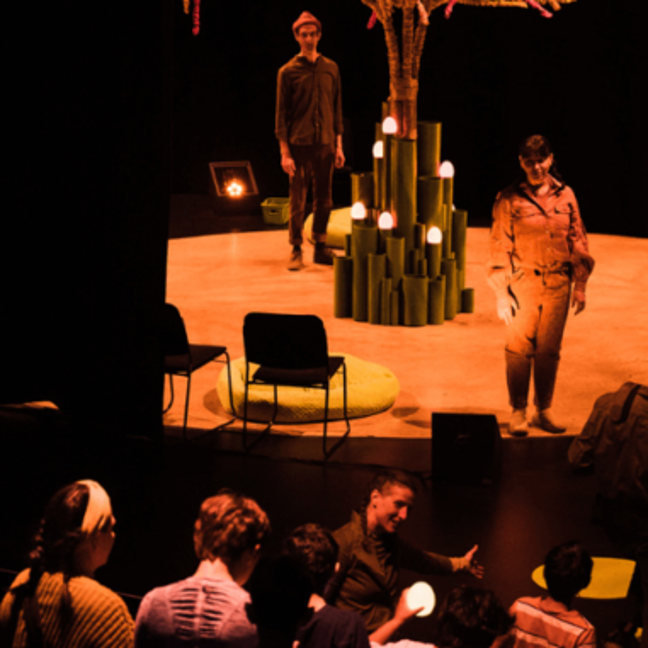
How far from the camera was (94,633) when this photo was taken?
3271 mm

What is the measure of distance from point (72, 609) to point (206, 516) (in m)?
0.37

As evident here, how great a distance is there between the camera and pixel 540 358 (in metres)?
6.83

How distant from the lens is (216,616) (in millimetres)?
3265

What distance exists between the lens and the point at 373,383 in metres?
7.22

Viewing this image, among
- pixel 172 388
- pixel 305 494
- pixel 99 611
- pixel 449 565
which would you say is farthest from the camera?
pixel 172 388

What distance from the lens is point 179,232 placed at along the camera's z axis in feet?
40.9

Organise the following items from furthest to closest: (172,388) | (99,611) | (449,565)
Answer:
(172,388), (449,565), (99,611)

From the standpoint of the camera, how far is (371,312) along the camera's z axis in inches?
356

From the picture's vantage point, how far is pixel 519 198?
6.60 m

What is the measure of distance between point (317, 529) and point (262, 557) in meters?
0.65

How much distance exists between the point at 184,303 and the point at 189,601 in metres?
6.48

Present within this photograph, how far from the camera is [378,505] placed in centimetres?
399

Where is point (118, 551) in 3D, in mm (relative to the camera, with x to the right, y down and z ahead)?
(-780, 864, 5610)

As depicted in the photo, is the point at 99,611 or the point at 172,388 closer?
the point at 99,611

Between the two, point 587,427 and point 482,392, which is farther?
point 482,392

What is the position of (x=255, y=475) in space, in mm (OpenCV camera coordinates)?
(-293, 654, 6337)

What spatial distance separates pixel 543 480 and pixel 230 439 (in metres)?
1.53

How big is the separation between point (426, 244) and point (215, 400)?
2.08 m

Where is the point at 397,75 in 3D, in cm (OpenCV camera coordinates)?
(46, -155, 893)

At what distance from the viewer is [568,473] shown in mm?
6311

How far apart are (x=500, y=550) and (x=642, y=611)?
1159 millimetres
